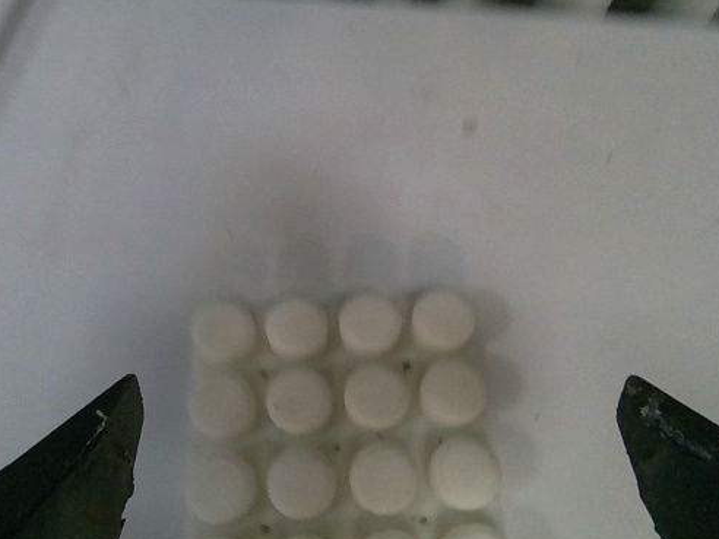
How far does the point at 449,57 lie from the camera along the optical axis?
38.8 centimetres

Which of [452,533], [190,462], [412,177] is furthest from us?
[412,177]

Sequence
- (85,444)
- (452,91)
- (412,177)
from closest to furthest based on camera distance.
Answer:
(85,444) < (412,177) < (452,91)

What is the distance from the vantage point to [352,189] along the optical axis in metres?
0.33

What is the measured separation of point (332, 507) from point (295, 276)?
11.5 centimetres

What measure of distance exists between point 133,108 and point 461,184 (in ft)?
0.68

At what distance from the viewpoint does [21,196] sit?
1.045ft

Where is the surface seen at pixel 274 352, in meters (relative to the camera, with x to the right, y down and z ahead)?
(-0.040, 0.039, 0.271)

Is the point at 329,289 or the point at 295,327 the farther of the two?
the point at 329,289

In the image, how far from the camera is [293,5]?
412 millimetres

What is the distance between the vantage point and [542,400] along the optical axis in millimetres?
274

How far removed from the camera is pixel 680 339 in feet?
0.96

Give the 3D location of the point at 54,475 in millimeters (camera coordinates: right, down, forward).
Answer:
(-39, 26, 71)

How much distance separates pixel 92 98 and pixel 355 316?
230 mm

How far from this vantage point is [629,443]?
100 mm

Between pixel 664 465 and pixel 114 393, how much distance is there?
8.5cm

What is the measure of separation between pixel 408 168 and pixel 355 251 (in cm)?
6.4

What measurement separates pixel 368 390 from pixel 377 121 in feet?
0.57

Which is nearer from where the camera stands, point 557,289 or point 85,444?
point 85,444

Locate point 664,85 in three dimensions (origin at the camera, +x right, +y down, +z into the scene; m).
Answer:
(0.193, -0.117, 0.378)

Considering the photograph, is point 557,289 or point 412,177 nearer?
point 557,289

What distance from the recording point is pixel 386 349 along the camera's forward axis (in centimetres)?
26.9

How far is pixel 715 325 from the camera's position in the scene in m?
0.30
